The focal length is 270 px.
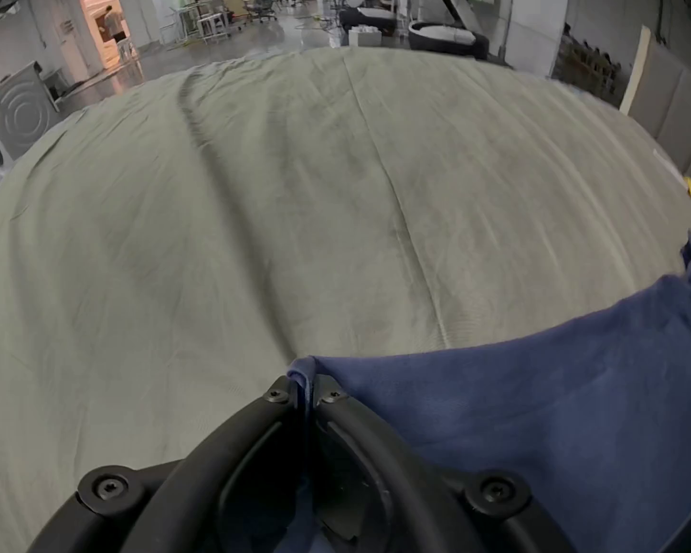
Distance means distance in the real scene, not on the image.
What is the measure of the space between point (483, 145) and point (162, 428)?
1.144 feet

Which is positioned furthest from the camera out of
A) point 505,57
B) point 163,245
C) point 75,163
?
point 505,57

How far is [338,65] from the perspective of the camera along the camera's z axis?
373mm

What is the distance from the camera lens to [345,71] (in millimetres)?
349

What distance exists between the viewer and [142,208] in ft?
0.592

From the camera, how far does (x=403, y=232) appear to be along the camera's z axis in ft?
0.575

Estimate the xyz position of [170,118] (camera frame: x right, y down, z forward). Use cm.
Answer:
(-23.1, -21.5, 27.3)

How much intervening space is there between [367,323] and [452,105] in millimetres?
315

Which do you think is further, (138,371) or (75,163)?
(75,163)

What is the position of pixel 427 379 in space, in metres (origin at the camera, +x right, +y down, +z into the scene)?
(0.040, 0.049, 0.122)

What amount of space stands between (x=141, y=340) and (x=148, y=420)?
0.048 m

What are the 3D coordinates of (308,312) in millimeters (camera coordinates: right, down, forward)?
(-20, 19, 143)

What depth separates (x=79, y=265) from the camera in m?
0.148

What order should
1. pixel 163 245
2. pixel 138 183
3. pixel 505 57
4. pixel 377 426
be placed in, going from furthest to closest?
pixel 505 57 > pixel 138 183 > pixel 163 245 > pixel 377 426

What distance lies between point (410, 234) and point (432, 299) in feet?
0.156

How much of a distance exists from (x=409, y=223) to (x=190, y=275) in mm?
147

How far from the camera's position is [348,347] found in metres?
0.135

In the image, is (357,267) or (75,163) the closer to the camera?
(357,267)

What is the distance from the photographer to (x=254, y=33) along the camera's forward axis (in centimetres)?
288.1

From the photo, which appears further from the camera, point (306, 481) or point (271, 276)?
point (271, 276)

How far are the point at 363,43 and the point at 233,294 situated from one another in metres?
3.051

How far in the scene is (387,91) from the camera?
0.304m

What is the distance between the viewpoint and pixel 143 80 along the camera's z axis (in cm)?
222.4
